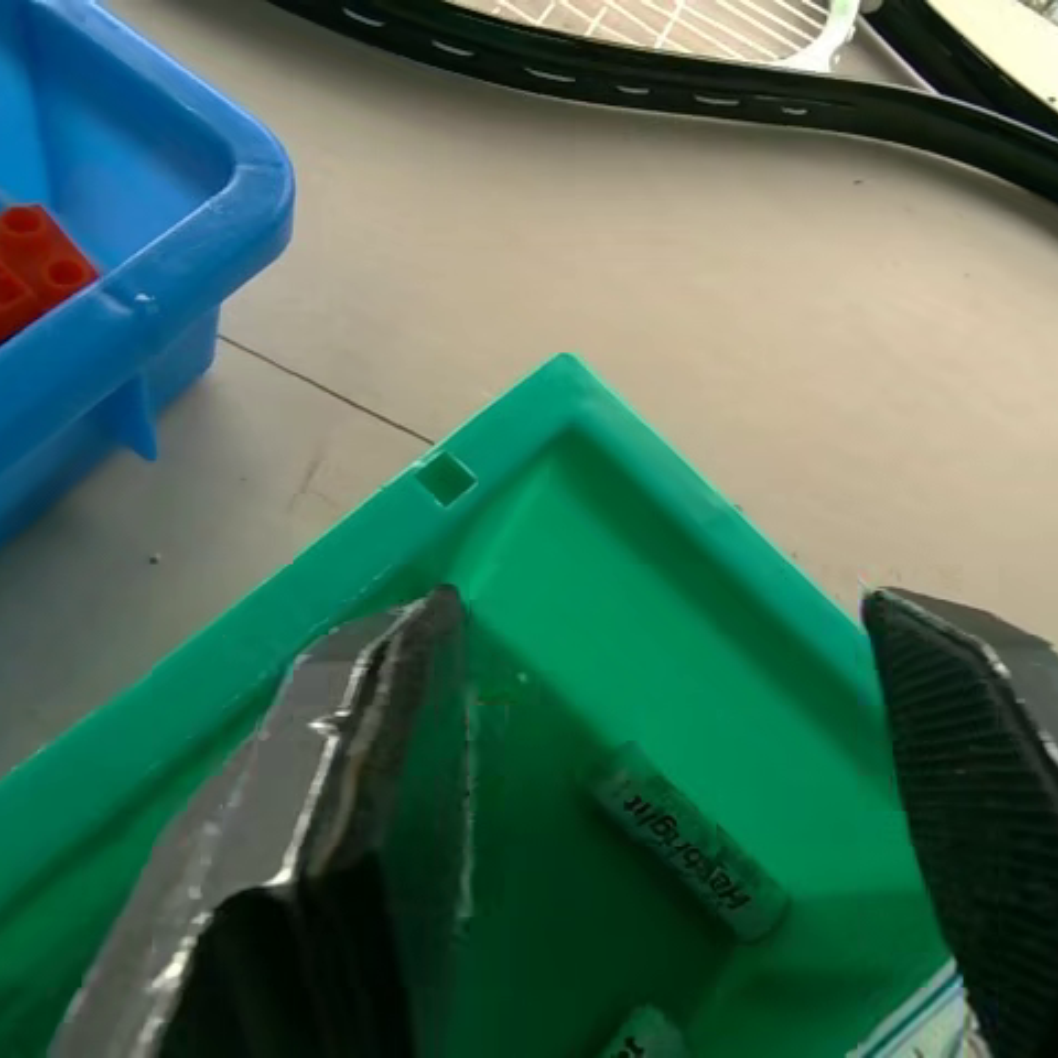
From the image, the width of the silver-grey battery at (684, 843) is estimated at 1.3 centimeters.
In real life, the silver-grey battery at (684, 843) is about 4.4 centimeters long.
The distance from the camera to the silver-grey battery at (684, 843) is 17.0 centimeters.
